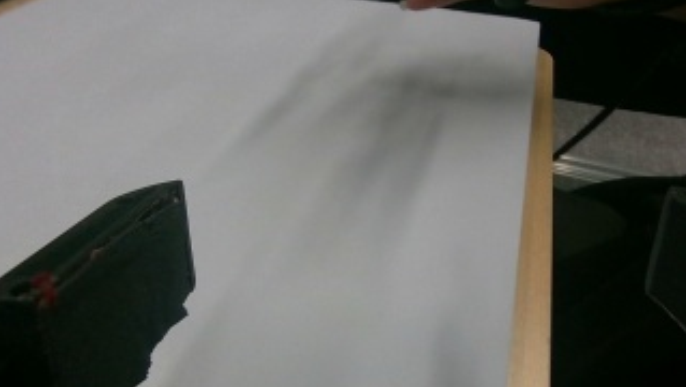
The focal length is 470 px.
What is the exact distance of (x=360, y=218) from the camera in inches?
10.39

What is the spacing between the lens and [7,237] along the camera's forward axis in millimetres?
257

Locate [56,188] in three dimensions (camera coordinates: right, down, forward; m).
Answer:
(-0.168, -0.003, 0.287)

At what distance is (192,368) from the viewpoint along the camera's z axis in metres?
0.201

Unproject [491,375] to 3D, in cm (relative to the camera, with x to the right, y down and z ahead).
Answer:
(6.3, 7.7, 19.3)

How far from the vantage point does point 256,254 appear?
0.245m

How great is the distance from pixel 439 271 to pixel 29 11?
494 millimetres

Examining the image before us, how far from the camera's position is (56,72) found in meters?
0.391

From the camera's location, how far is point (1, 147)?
12.48 inches

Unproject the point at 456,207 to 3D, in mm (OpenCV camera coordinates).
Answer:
(67, 8, 268)

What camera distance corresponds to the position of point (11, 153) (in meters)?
0.312

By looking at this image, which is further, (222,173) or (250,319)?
(222,173)

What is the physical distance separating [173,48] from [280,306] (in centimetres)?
29.7

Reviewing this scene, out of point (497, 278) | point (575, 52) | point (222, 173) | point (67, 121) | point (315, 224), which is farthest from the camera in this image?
point (575, 52)

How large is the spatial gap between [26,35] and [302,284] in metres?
0.391

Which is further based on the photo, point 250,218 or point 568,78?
point 568,78

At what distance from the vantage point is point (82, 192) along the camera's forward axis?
11.14 inches

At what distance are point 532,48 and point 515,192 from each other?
8.24 inches

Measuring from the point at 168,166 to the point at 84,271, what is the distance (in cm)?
25.1

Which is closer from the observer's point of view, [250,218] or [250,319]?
[250,319]

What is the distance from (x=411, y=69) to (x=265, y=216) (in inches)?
7.82

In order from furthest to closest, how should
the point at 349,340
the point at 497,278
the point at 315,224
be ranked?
1. the point at 315,224
2. the point at 497,278
3. the point at 349,340

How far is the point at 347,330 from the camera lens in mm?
212
